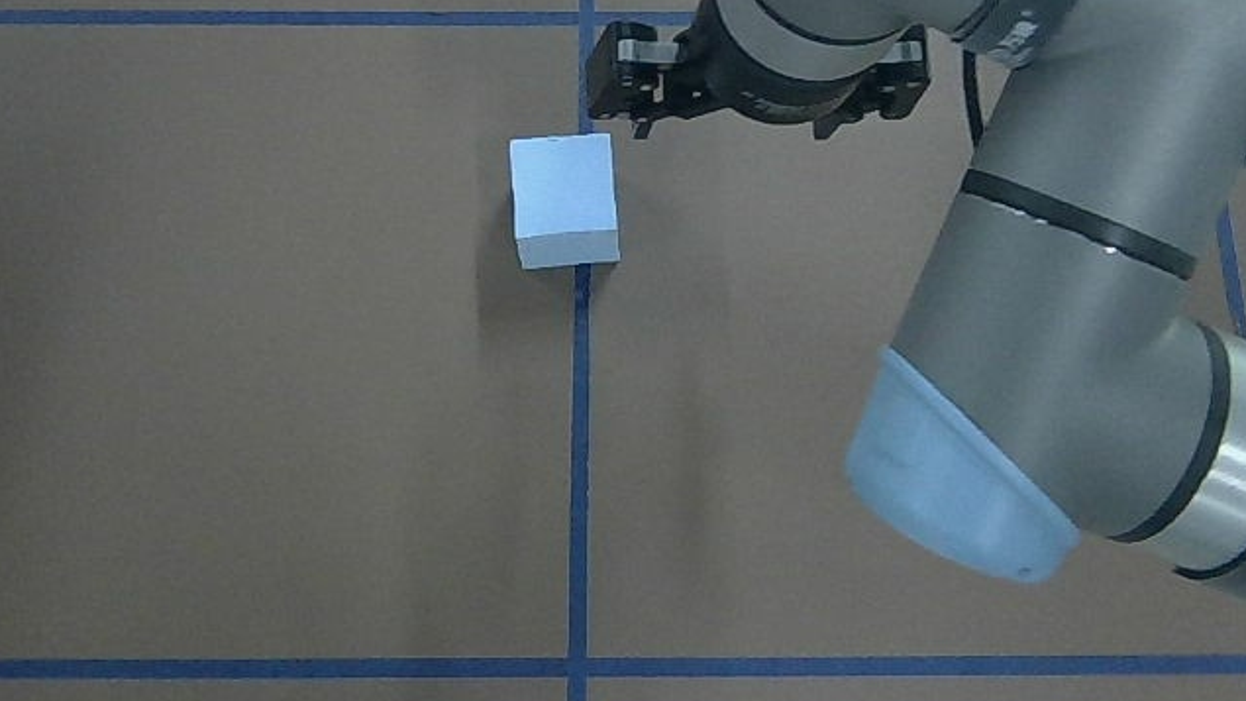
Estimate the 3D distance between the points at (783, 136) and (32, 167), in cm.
47.0
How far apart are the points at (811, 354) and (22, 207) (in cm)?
49.4
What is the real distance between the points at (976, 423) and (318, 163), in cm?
55.0
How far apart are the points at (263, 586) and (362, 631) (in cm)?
6.1
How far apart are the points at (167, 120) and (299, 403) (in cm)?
20.5
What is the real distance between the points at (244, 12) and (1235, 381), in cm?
67.0
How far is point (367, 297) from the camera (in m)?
0.830
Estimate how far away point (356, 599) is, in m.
0.767
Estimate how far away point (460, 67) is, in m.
0.887
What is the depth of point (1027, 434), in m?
0.402
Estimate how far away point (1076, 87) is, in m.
0.406
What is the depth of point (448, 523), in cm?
78.5
